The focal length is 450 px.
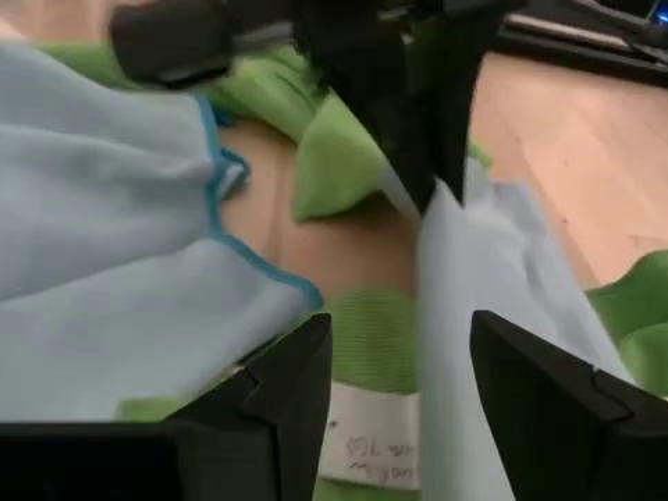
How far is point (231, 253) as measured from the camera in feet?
0.666

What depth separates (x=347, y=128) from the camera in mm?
256

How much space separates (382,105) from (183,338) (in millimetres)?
111

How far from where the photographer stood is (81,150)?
0.655 feet

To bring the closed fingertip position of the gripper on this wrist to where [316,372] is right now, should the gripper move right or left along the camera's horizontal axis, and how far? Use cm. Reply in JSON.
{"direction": "left", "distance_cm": 2.0}

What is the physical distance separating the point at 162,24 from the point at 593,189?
0.321 m

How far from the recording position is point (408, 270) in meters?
0.235

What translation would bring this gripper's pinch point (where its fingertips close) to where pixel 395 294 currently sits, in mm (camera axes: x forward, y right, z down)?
(98, 12, 1)

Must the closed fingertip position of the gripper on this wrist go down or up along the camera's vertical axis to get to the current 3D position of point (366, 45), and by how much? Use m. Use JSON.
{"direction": "up", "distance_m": 0.083}

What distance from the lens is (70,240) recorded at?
181 mm

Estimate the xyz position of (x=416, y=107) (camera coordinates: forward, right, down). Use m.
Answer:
(0.175, 0.033, -0.056)

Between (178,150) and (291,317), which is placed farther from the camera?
(178,150)

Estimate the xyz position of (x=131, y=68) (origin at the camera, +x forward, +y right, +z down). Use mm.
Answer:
(135, -59, -53)

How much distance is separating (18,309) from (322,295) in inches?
4.57

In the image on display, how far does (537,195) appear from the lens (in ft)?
1.026

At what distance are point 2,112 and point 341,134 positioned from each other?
15.6 cm

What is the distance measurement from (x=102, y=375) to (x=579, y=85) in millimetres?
541

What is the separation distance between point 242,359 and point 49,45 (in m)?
0.238

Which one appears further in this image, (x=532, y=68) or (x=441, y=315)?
(x=532, y=68)

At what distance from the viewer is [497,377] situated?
0.286ft

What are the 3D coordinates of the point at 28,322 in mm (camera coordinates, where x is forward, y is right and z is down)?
(158, -104, 24)

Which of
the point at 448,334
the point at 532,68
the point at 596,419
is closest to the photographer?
the point at 596,419

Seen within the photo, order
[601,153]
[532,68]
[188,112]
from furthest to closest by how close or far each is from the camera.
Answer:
[532,68] → [601,153] → [188,112]

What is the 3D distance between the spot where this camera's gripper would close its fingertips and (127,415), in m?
0.076

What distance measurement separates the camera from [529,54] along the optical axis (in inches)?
20.31

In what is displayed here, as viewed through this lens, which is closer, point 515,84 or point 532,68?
point 515,84

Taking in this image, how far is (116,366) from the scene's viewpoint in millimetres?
159
